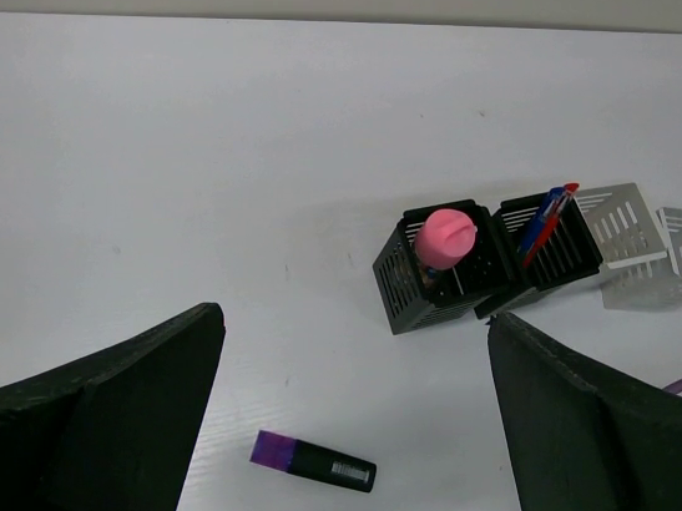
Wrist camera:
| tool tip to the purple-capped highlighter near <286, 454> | 28.8 cm |
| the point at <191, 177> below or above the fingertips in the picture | above |
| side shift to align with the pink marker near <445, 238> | right 6.0 cm |
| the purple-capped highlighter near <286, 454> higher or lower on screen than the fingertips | lower |
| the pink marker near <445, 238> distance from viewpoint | 37.3 cm |
